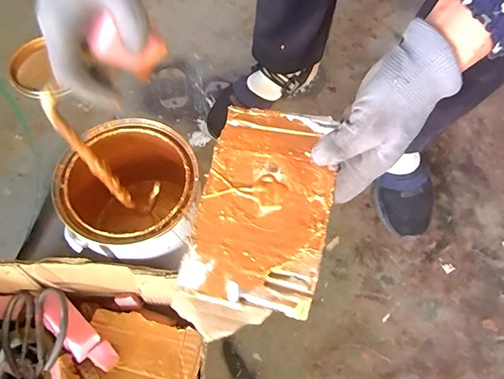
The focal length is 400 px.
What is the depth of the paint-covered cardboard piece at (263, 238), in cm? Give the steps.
Edges: (255, 109), (210, 341)
Actual span ≈ 19.6 cm
Span in pixels = √((255 - 210)² + (341 - 109)²) = 236 px
Distance = focal length × actual span / span in pixels = 400 × 19.6 / 236 = 33.2 cm
